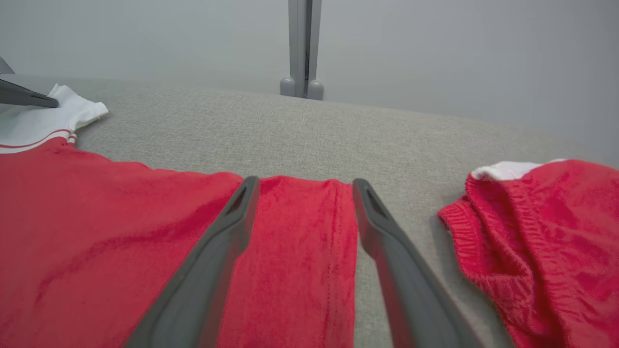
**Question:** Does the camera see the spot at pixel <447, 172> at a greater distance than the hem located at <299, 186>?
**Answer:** Yes.

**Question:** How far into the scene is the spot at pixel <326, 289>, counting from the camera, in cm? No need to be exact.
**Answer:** 14 cm.

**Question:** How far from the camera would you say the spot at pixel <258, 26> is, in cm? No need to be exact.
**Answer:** 50 cm.

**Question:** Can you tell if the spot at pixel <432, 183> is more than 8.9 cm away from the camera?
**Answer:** Yes.

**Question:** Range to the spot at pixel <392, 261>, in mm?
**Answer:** 69 mm.

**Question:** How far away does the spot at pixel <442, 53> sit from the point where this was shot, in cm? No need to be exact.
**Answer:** 48 cm.

